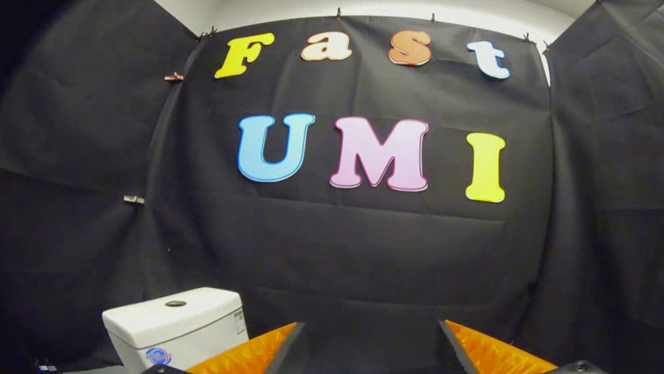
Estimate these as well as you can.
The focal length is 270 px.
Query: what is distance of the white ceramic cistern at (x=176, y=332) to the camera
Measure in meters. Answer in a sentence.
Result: The white ceramic cistern at (x=176, y=332) sits 0.351 m from the camera.
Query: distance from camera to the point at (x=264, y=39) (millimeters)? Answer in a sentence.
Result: From the lens, the point at (x=264, y=39) is about 1222 mm away.
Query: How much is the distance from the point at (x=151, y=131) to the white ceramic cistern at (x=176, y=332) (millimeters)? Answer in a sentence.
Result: The actual distance between the point at (x=151, y=131) and the white ceramic cistern at (x=176, y=332) is close to 1214 mm.
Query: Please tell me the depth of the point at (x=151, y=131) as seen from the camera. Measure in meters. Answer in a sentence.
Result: Measured from the camera, the point at (x=151, y=131) is 1.157 m away.
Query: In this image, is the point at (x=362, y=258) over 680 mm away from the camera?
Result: Yes.
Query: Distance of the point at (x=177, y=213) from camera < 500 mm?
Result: No.
